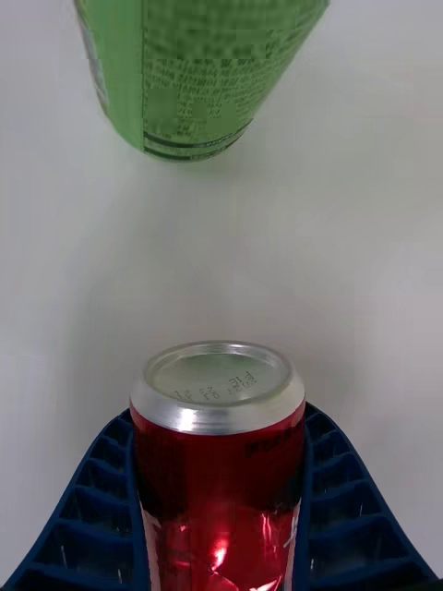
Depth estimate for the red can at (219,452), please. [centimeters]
Depth: 9.2 centimeters.
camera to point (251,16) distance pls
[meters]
That's 0.065 meters.
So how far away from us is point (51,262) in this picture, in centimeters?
About 14.2 centimeters from the camera.
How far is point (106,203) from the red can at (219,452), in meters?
It comes to 0.104 meters.
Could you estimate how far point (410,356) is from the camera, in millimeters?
About 177 millimeters.
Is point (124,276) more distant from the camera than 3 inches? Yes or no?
yes
